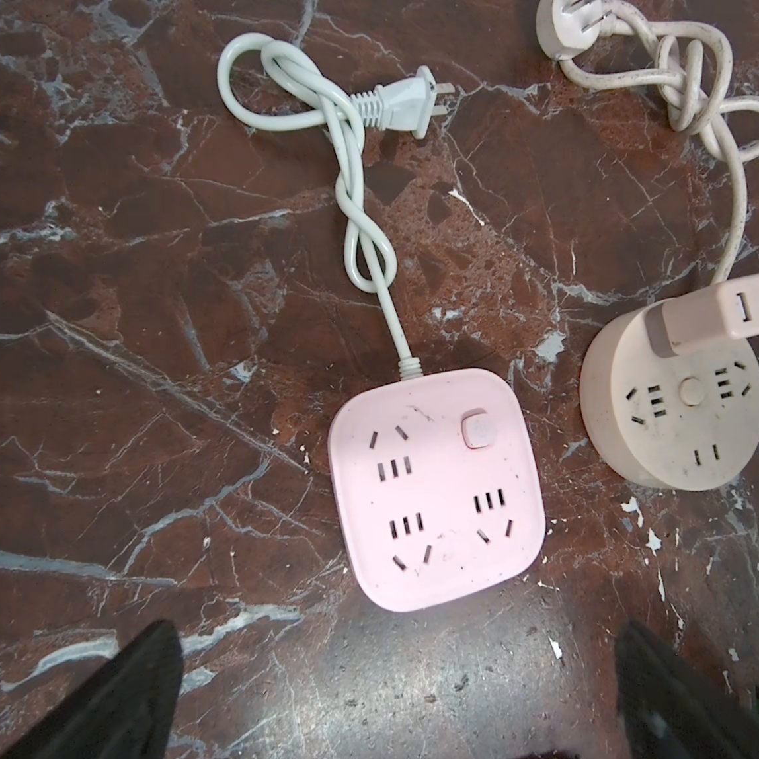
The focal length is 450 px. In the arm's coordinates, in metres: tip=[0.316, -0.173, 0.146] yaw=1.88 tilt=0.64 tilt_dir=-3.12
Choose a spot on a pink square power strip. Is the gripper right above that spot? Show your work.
Pink square power strip: pixel (435, 488)
Where the gripper would land: (345, 554)
Offset right in the image ≈ 0.042 m
Offset up in the image ≈ 0.026 m
Image right, in the arm's axes = (cos(yaw), sin(yaw)) = (cos(1.88), sin(1.88)) = (-0.304, 0.953)
Image up, in the arm's axes = (-sin(yaw), cos(yaw)) = (-0.953, -0.304)
Move = offset right × image right + offset up × image up = 0.042 × (-0.304, 0.953) + 0.026 × (-0.953, -0.304) = (-0.038, 0.032) m
Goal = tip + move = (0.316, -0.173) + (-0.038, 0.032) = (0.278, -0.141) m
Length of the move = √((-0.038)² + 0.032²) = 0.050 m
Lined up (within 0.02 m)? 0.050 ≥ 0.02, so no
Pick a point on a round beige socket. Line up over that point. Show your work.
Round beige socket: pixel (672, 405)
Where the gripper would land: (345, 554)
Offset right in the image ≈ 0.178 m
Offset up in the image ≈ 0.066 m
Image right, in the arm's axes = (cos(yaw), sin(yaw)) = (cos(1.88), sin(1.88)) = (-0.304, 0.953)
Image up, in the arm's axes = (-sin(yaw), cos(yaw)) = (-0.953, -0.304)
Move = offset right × image right + offset up × image up = 0.178 × (-0.304, 0.953) + 0.066 × (-0.953, -0.304) = (-0.117, 0.150) m
Goal = tip + move = (0.316, -0.173) + (-0.117, 0.150) = (0.199, -0.023) m
Length of the move = √((-0.117)² + 0.150²) = 0.190 m
Lined up already (within 0.02 m)? 0.190 ≥ 0.02, so no
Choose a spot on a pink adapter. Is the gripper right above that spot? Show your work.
Pink adapter: pixel (722, 319)
Where the gripper would land: (345, 554)
Offset right in the image ≈ 0.165 m
Offset up in the image ≈ 0.097 m
Image right, in the arm's axes = (cos(yaw), sin(yaw)) = (cos(1.88), sin(1.88)) = (-0.304, 0.953)
Image up, in the arm's axes = (-sin(yaw), cos(yaw)) = (-0.953, -0.304)
Move = offset right × image right + offset up × image up = 0.165 × (-0.304, 0.953) + 0.097 × (-0.953, -0.304) = (-0.143, 0.128) m
Goal = tip + move = (0.316, -0.173) + (-0.143, 0.128) = (0.173, -0.045) m
Length of the move = √((-0.143)² + 0.128²) = 0.192 m
Lined up (within 0.02 m)? 0.192 ≥ 0.02, so no
